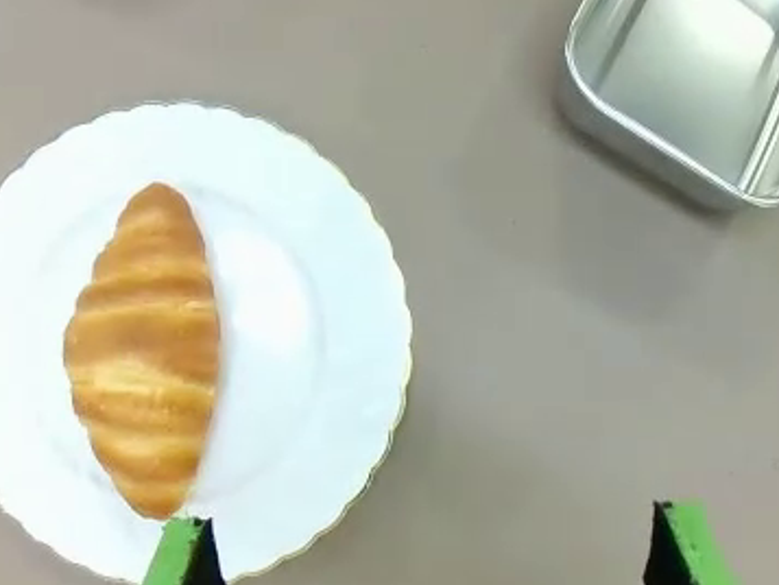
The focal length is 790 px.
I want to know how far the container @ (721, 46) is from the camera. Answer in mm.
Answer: 378
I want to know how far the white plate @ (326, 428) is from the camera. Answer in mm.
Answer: 349
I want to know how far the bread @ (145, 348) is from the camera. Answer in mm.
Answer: 312
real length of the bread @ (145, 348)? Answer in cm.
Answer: 14.4
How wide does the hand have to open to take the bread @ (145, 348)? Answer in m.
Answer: 0.069
